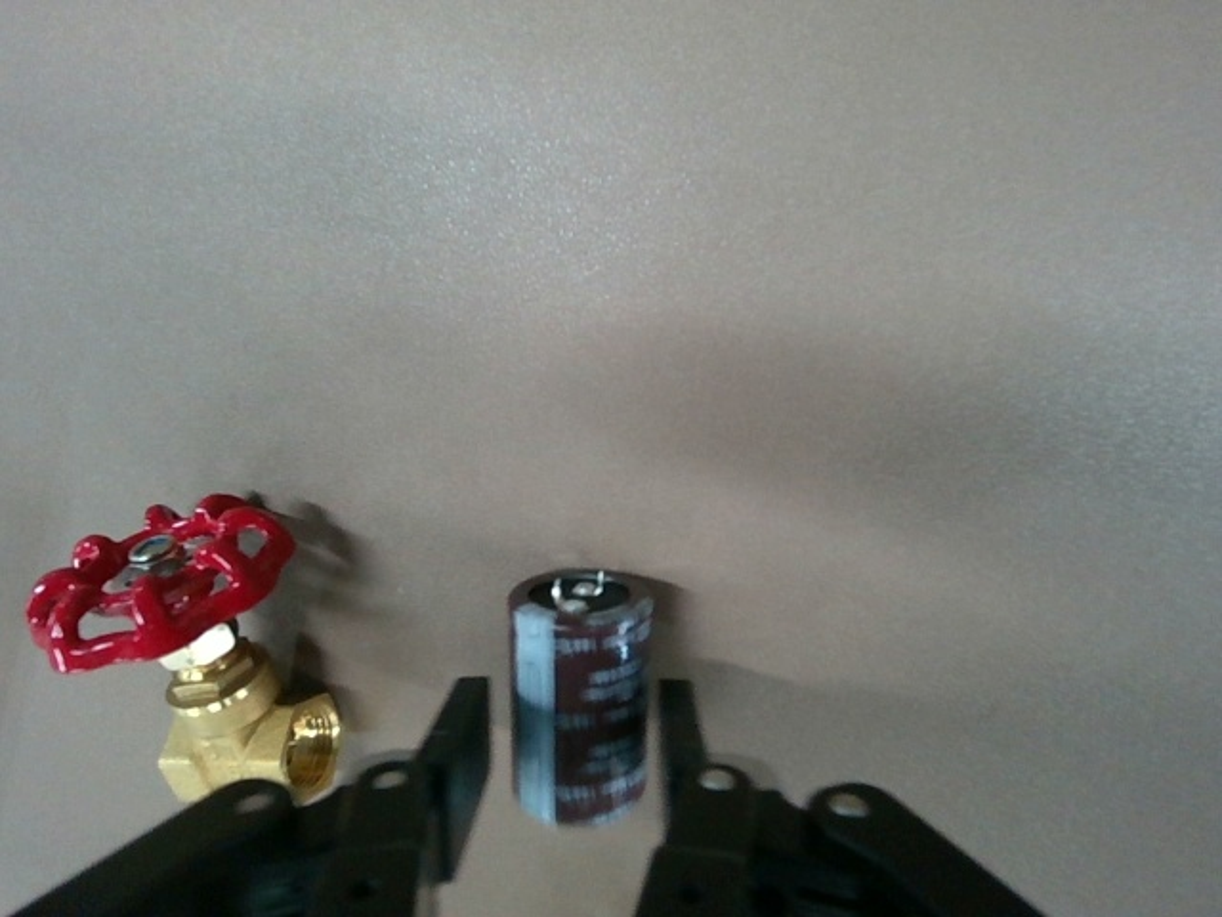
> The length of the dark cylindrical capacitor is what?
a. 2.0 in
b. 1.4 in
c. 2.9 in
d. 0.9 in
a
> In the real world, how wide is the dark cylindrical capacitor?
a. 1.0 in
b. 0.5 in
a
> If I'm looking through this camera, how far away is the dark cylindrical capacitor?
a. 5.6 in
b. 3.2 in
a
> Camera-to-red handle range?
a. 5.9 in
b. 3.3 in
a
